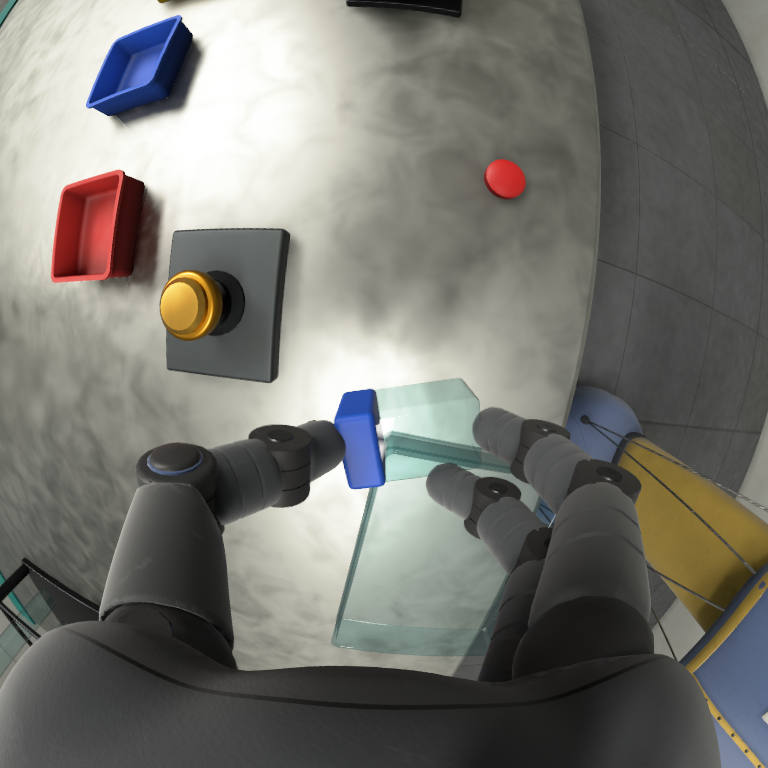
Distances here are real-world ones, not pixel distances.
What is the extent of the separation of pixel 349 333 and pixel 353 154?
172 millimetres

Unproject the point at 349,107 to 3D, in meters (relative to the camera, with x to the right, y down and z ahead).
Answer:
(-0.033, -0.267, 0.245)

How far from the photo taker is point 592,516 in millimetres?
62

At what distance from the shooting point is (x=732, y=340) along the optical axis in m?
1.068

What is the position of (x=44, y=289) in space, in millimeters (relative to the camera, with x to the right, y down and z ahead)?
(-471, -131, 279)

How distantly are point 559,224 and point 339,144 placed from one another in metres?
0.226

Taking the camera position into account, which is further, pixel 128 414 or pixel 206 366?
pixel 128 414

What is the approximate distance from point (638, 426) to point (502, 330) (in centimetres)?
107.0

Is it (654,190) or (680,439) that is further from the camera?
(680,439)

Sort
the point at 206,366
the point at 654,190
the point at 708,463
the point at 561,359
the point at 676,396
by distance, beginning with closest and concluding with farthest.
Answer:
1. the point at 206,366
2. the point at 561,359
3. the point at 654,190
4. the point at 676,396
5. the point at 708,463

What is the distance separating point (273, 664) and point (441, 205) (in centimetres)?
76.4

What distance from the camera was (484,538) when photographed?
0.390 ft

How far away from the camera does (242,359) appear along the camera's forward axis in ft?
0.938

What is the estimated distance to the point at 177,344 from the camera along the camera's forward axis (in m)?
0.281

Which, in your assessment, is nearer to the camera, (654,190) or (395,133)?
(395,133)

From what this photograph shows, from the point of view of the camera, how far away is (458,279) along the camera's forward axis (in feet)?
0.952

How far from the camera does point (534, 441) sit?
0.117 metres

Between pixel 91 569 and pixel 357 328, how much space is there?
70.6 centimetres

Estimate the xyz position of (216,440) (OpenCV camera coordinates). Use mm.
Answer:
(-183, 62, 330)

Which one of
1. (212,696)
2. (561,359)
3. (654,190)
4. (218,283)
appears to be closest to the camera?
(212,696)

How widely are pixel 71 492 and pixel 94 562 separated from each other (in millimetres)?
171

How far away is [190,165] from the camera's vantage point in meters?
0.255

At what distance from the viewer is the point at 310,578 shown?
1.251 feet
